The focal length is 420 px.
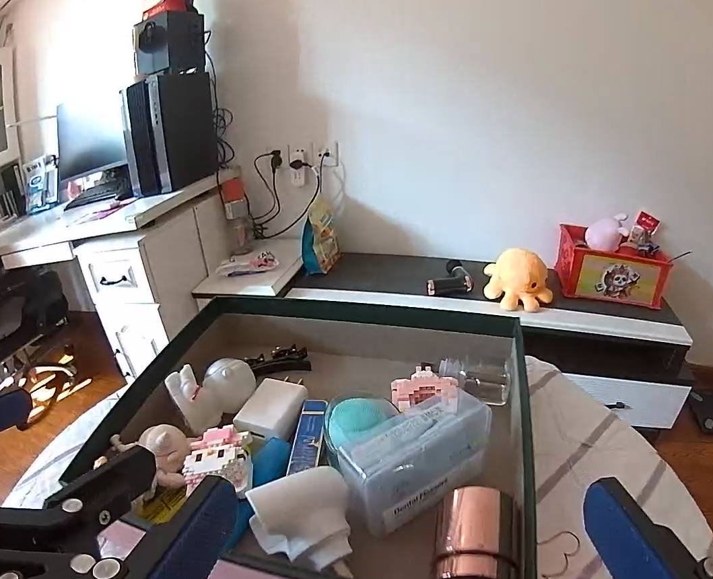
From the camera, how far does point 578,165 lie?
3.671ft

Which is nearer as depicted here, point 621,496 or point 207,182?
point 621,496

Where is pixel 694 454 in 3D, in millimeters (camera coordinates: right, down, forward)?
(1099, 492, 942)

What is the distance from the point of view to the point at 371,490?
0.613ft

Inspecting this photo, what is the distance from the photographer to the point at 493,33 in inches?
40.36

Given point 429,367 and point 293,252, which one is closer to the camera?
point 429,367

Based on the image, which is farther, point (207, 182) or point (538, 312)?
point (207, 182)

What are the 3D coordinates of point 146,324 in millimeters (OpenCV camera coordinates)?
(-616, 78, 1104)

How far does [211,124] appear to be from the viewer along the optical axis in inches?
49.52

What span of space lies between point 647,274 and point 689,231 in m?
0.339

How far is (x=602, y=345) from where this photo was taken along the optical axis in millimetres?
988

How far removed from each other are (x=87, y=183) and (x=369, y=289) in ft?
4.602

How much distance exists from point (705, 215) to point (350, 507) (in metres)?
1.485

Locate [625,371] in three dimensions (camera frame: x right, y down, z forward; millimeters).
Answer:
(731, 199, 946)

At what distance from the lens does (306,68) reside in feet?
3.956

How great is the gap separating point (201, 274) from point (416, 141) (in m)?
0.773

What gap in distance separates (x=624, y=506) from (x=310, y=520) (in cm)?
15.3

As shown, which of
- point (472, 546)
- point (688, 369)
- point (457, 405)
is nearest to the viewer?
point (472, 546)

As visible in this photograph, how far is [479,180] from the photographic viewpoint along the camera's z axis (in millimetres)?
1228

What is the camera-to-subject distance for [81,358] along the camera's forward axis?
5.625ft

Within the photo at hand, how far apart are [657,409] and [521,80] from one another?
1065mm

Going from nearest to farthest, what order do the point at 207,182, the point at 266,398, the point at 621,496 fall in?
the point at 621,496 → the point at 266,398 → the point at 207,182

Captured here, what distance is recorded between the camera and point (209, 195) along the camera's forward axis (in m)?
1.261
